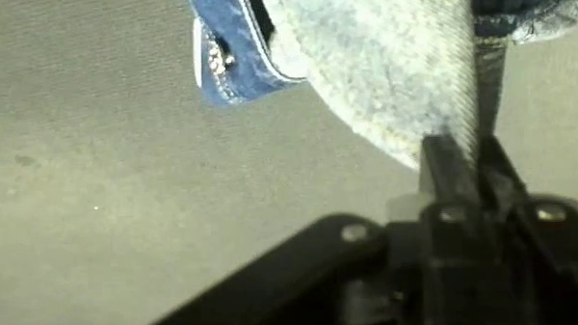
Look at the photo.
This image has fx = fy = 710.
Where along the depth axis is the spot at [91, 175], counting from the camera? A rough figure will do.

About 2.1 meters from the camera.

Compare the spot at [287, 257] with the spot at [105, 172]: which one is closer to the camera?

Looks like the spot at [287, 257].

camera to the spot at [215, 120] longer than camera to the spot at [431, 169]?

Yes

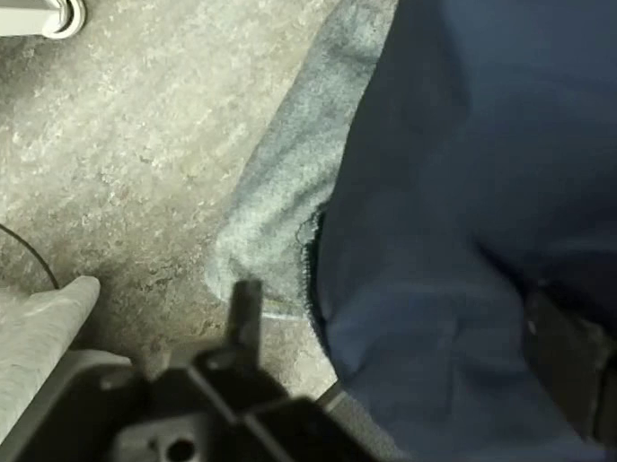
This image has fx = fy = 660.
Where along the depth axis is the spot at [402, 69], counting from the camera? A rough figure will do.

About 0.2 meters from the camera.

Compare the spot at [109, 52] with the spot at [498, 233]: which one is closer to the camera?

Looks like the spot at [498, 233].

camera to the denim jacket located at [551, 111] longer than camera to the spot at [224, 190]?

No

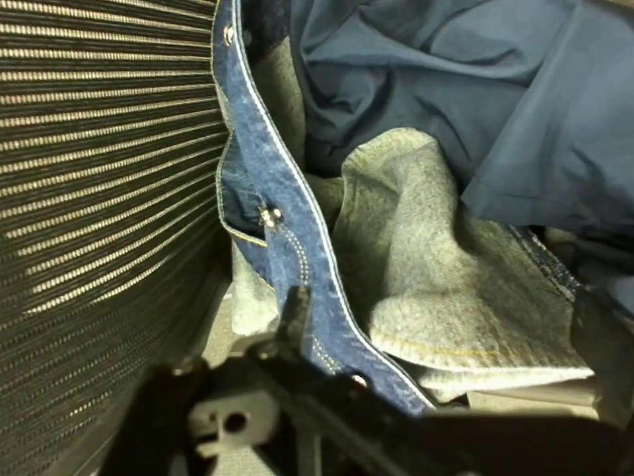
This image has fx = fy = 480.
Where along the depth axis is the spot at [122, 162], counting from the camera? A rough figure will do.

About 0.3 meters from the camera.

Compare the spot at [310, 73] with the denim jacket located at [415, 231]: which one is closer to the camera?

Looks like the denim jacket located at [415, 231].

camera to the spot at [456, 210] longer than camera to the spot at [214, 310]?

No

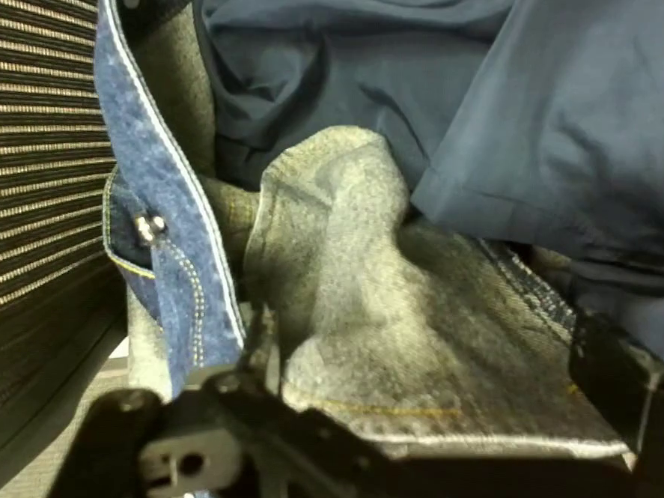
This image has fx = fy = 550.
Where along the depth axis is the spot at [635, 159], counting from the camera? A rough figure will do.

About 0.2 meters from the camera.

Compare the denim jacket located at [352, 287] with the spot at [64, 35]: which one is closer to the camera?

Looks like the denim jacket located at [352, 287].

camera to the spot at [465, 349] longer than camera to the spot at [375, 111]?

No

